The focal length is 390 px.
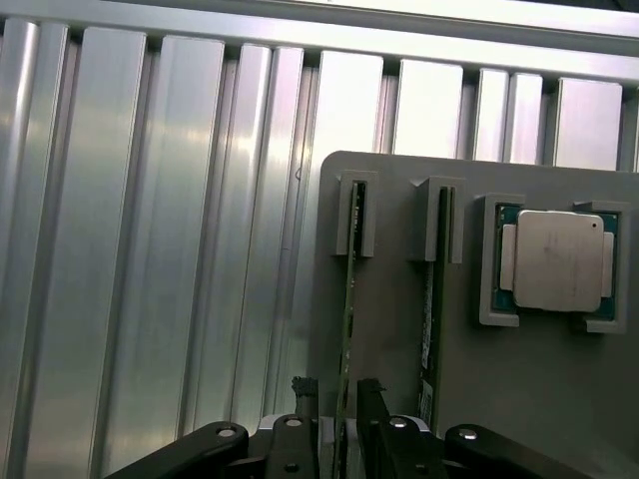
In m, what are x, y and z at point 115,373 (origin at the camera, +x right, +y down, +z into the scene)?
(-0.096, 0.061, 0.184)

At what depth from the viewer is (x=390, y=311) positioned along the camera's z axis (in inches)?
7.08

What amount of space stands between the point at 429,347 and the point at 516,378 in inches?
1.91

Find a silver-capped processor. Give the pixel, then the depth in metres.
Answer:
(558, 259), 0.168 metres

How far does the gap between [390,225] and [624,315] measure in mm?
108

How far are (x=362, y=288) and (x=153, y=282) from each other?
0.324 feet

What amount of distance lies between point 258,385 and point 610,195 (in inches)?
7.42

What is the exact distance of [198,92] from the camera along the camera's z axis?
19.1 cm

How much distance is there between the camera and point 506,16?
19.3 cm

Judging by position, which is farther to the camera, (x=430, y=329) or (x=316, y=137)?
(x=316, y=137)

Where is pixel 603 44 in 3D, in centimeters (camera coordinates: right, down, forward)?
(14.3, -10.0, 19.5)

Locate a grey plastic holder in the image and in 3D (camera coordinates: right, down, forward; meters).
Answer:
(399, 330), at (0.037, 0.040, 0.179)

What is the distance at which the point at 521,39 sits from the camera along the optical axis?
19.5cm

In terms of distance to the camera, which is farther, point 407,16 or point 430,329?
point 407,16

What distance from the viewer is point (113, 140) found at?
0.189 metres

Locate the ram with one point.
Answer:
(348, 289)

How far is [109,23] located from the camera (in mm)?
192

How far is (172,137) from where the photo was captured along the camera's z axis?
0.621ft

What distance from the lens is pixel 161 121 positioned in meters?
0.190

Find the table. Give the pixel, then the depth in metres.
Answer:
(151,250), 0.186 metres

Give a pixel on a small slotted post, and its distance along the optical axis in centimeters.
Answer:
[358,214], 16.4 centimeters
